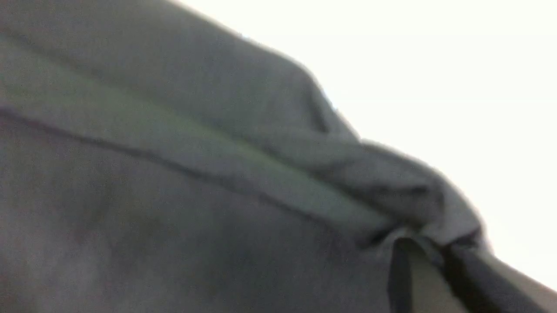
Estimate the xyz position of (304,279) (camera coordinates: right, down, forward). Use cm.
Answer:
(0.7, 4.7, 16.1)

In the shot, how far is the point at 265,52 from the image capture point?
0.175 m

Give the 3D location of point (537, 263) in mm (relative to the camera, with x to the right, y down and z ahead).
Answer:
(108, 43, 170)

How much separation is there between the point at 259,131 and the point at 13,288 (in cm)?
11.8

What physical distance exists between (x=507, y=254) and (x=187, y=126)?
0.482 feet

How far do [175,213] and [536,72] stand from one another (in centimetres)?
17.0

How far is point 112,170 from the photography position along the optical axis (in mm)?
166

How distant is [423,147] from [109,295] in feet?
0.476

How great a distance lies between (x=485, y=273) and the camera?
0.090 meters

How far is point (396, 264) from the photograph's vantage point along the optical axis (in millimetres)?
99

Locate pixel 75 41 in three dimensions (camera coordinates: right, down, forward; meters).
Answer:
(-0.093, -0.054, 0.174)

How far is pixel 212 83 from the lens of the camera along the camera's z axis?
0.172 m

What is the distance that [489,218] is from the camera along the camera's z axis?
172 mm

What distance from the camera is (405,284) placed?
3.48 inches

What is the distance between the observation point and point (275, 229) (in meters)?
0.163

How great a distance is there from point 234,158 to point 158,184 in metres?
0.035

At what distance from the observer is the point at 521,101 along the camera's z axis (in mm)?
176

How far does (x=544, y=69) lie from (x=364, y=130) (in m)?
0.086
